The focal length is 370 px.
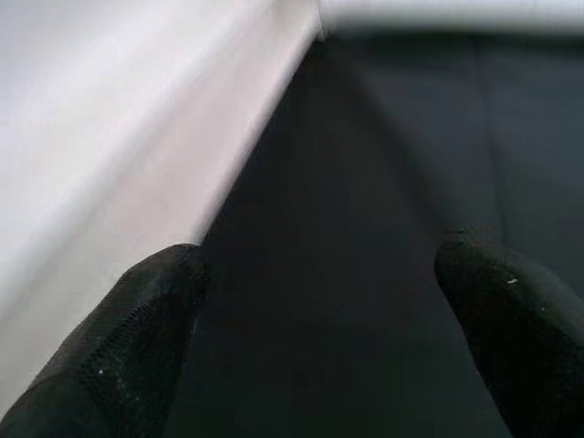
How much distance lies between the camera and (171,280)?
7.9 cm

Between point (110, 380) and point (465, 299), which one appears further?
point (465, 299)

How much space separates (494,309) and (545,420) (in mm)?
19

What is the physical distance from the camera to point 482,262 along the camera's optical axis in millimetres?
79

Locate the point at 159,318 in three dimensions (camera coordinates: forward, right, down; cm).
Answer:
(7.2, -2.6, 1.9)

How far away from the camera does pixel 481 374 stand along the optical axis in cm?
8.7

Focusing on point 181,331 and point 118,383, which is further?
point 181,331

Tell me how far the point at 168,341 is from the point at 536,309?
0.223 feet

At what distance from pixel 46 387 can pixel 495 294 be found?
0.078 m

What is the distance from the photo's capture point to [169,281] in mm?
78

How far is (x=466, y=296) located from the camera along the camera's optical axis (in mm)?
82

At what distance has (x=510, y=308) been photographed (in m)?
0.068

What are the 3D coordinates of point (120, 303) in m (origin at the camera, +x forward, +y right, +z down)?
(0.068, -0.032, 0.015)

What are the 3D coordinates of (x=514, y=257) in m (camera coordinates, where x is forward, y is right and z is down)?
(0.078, 0.045, 0.008)

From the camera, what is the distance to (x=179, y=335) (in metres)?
0.081

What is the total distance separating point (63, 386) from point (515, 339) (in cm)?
7.7

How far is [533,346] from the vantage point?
66 millimetres

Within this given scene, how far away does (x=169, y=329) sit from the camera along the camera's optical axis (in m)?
0.076

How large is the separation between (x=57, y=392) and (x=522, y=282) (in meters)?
0.079
